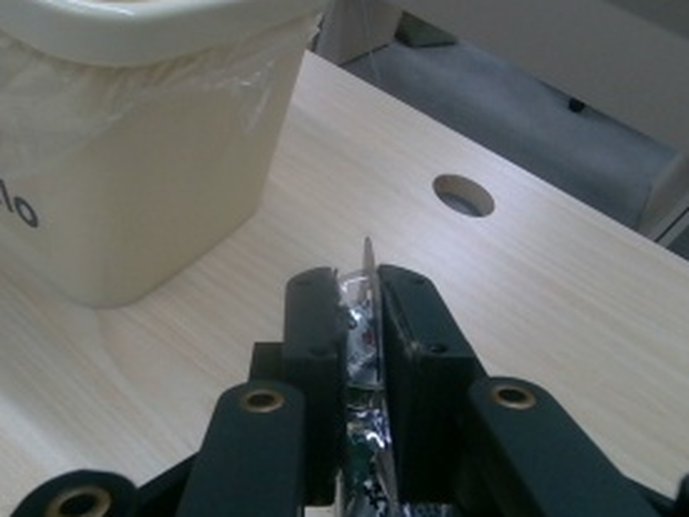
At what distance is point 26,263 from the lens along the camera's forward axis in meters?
0.26

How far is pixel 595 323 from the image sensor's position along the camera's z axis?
1.176ft

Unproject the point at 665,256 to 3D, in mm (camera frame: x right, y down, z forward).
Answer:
(249, -2, 441)

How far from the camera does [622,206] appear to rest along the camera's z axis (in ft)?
6.00

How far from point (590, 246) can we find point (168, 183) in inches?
12.70

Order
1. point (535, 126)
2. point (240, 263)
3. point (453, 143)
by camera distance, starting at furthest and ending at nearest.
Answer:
point (535, 126), point (453, 143), point (240, 263)

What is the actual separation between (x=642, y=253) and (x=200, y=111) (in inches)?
14.37

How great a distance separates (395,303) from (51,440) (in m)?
0.18

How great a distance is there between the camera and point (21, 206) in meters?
0.22

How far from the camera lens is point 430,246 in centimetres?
36.4

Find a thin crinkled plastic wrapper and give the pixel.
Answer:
(355, 348)

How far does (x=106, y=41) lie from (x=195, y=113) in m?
0.06

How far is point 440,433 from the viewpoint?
7.9 centimetres

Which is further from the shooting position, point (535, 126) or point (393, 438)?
point (535, 126)

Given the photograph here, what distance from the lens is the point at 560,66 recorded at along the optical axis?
1.49 meters

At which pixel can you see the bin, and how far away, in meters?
(86, 136), 0.178 meters

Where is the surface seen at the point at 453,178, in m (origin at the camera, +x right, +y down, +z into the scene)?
(0.084, -0.063, 0.436)

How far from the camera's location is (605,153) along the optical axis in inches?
81.15

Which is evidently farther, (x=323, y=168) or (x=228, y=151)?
(x=323, y=168)
